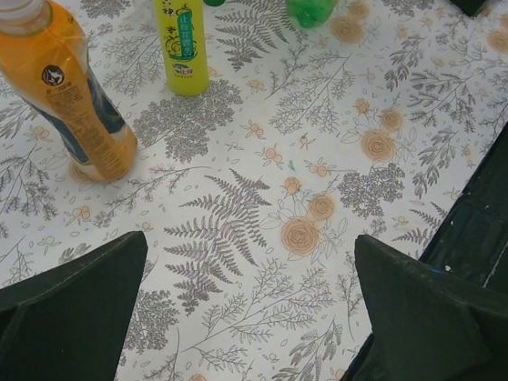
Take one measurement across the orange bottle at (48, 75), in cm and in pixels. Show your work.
Actual size ≈ 5.1 cm
Edges: (16, 91), (88, 56)
Size in pixels = √((88 − 16)² + (91 − 56)²) = 80 px
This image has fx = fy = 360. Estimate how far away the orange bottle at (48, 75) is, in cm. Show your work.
Depth = focal length × actual size ÷ size in pixels = 360 × 5.1 ÷ 80 = 22.9 cm
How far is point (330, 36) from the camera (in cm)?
46.6
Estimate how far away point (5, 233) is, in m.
0.352
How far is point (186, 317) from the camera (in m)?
0.341
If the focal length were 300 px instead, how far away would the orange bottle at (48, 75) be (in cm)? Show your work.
Depth = focal length × actual size ÷ size in pixels = 300 × 5.1 ÷ 80 = 19.1 cm
